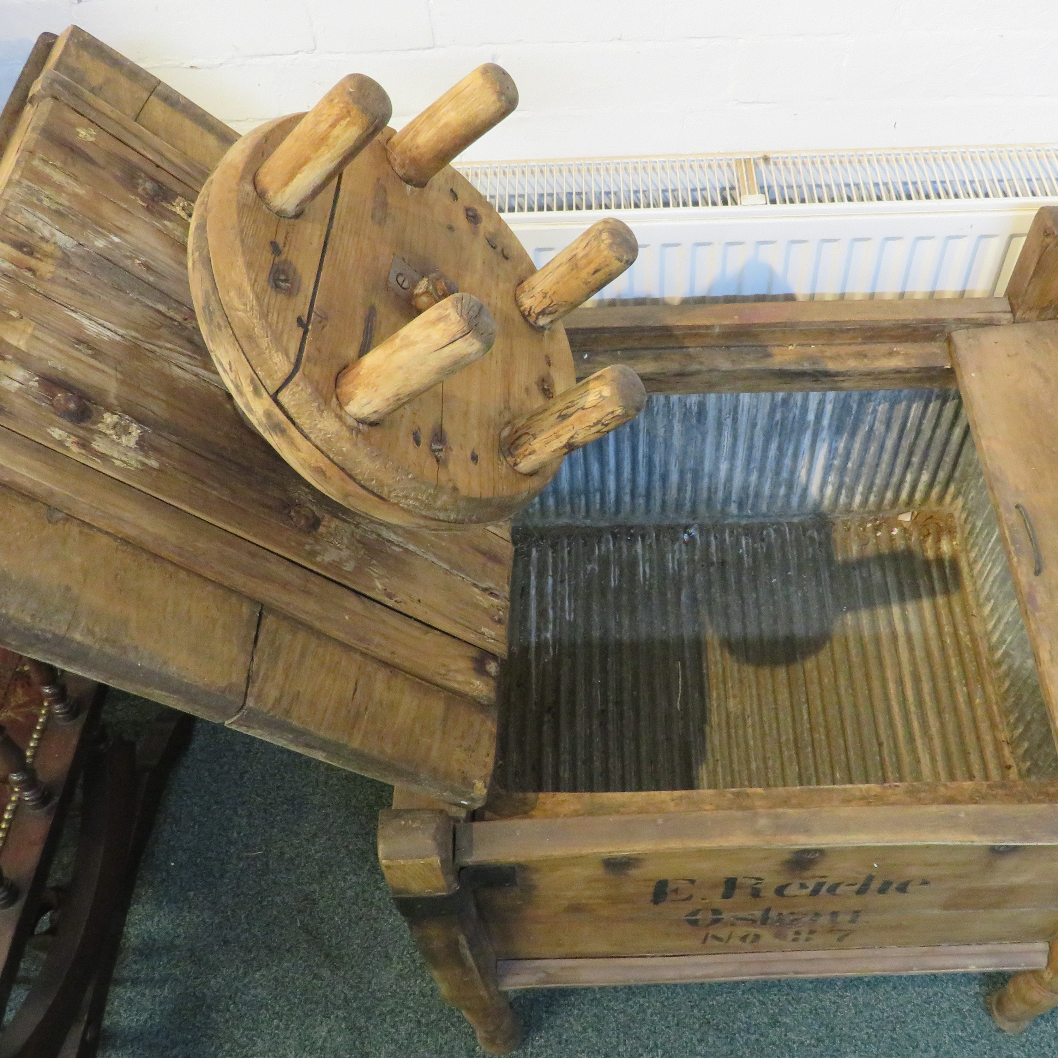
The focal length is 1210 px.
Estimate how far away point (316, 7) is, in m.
1.34
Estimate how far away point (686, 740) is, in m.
1.56
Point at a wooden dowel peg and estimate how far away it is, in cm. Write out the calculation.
Pixel: (415, 357)
Edge pixels: (342, 406), (487, 311)
Size in pixels = sqrt((487 - 342)^2 + (406 - 311)^2) = 173 px
Actual size ≈ 12.5 cm
Distance = focal length * actual size / size in pixels = 1210 * 12.5 / 173 = 87.4 cm
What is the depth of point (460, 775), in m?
1.11
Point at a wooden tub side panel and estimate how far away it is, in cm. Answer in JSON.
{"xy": [799, 874], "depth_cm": 117.8}
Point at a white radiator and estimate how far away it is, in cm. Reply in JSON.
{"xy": [896, 218], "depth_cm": 141.2}
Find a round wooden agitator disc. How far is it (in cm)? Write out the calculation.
Pixel: (352, 311)
Edge pixels: (225, 156), (520, 505)
Size in pixels = sqrt((520 - 225)^2 + (505 - 156)^2) = 457 px
Actual size ≈ 36.5 cm
Distance = focal length * actual size / size in pixels = 1210 * 36.5 / 457 = 96.6 cm
